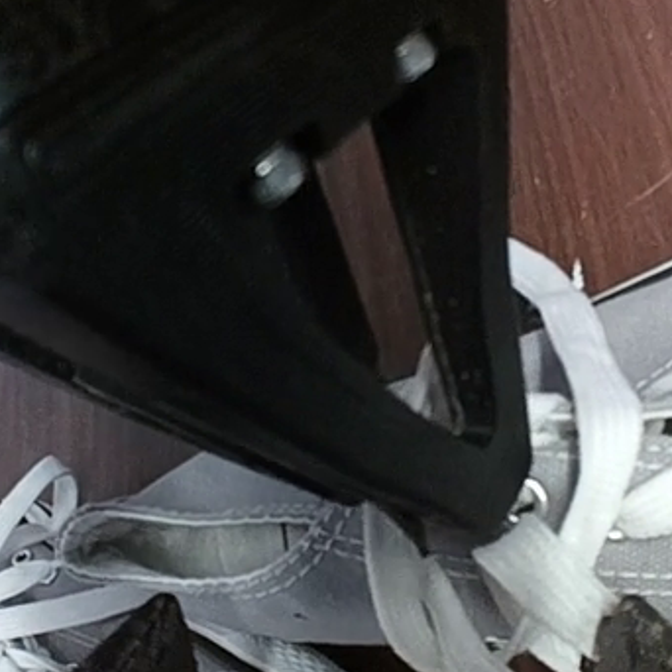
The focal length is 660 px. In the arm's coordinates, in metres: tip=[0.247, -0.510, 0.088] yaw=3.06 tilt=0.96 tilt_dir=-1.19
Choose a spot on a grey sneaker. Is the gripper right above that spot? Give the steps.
Grey sneaker: pixel (14, 621)
Spot straight below the gripper: (404, 633)
Gap right in the picture ≈ -0.141 m
Gap up in the picture ≈ -0.017 m
Picture right, in the arm's axes = (cos(yaw), sin(yaw)) = (cos(3.06), sin(3.06)) = (-0.997, 0.082)
Picture up, in the arm's axes = (-sin(yaw), cos(yaw)) = (-0.082, -0.997)
Move = gap right × picture right + gap up × picture up = -0.141 × (-0.997, 0.082) + (-0.017) × (-0.082, -0.997) = (0.142, 0.005) m
Target = tip + move = (0.247, -0.510) + (0.142, 0.005) = (0.389, -0.505) m
Distance to move = √(0.142² + 0.005²) = 0.142 m
Lined up (within 0.02 m)? 0.142 ≥ 0.02, so no
